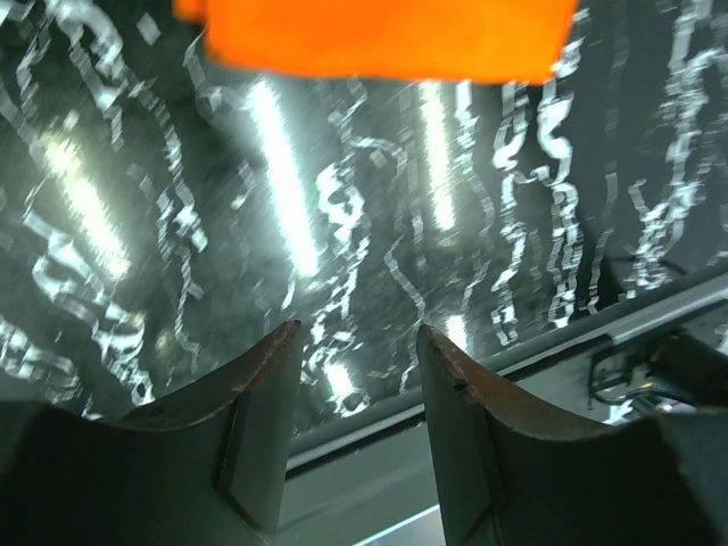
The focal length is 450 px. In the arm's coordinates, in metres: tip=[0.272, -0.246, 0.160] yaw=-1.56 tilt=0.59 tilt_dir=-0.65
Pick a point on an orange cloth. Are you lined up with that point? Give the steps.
Orange cloth: at (479, 40)
Where the gripper would land: (272, 218)
Error right in the image ≈ 0.115 m
Error up in the image ≈ 0.101 m
Image right, in the arm's axes = (cos(yaw), sin(yaw)) = (cos(-1.56), sin(-1.56)) = (0.011, -1.000)
Image up, in the arm's axes = (-sin(yaw), cos(yaw)) = (1.000, 0.011)
Move = error right * image right + error up * image up = 0.115 * (0.011, -1.000) + 0.101 * (1.000, 0.011) = (0.102, -0.114) m
Goal = tip + move = (0.272, -0.246) + (0.102, -0.114) = (0.374, -0.360) m
Distance to move = sqrt(0.102^2 + (-0.114)^2) = 0.153 m
Lined up (within 0.02 m)? 0.153 >= 0.02, so no
